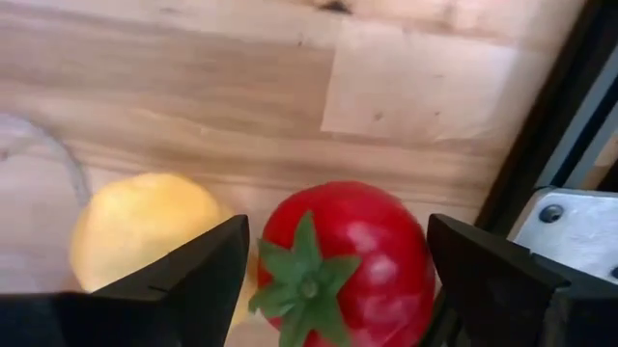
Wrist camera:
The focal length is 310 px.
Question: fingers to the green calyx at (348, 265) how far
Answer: It measures 1.8 cm.

